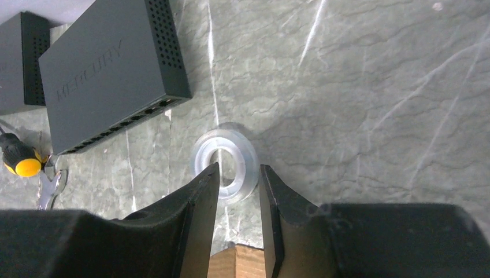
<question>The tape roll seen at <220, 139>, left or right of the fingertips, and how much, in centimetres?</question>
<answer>Looks like 1.3 centimetres to the left.</answer>
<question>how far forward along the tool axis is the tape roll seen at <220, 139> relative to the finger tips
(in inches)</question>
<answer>Around 0.8 inches to go.</answer>
